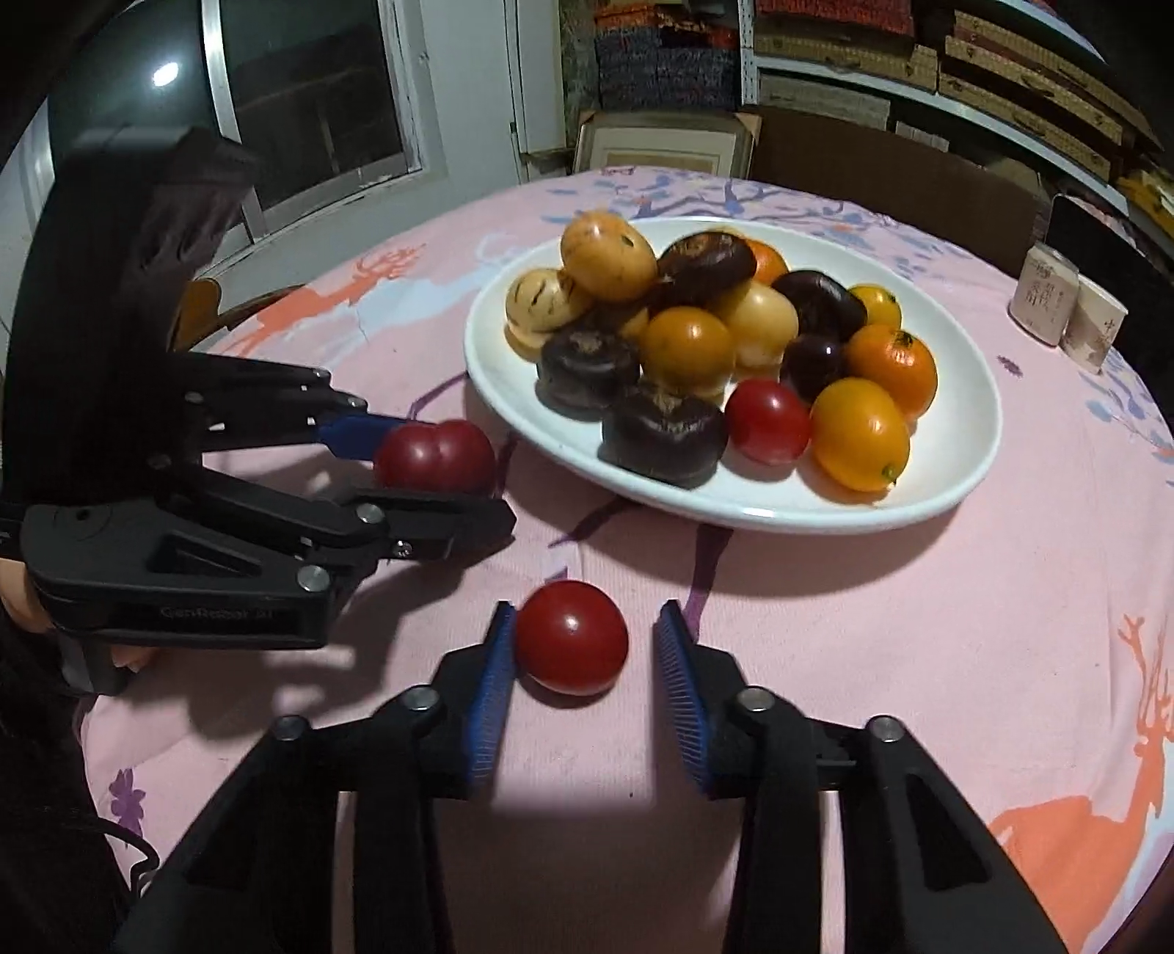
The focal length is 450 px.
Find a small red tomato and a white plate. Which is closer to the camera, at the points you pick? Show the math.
Small red tomato: pixel (569, 634), depth ≈ 10.2 cm
White plate: pixel (955, 442), depth ≈ 13.8 cm
Comparison: 10.2 < 13.8
Answer: small red tomato
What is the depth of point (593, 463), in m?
0.12
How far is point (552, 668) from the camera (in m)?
0.10
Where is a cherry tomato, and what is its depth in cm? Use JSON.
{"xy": [450, 455], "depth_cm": 12.9}
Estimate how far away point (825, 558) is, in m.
0.14
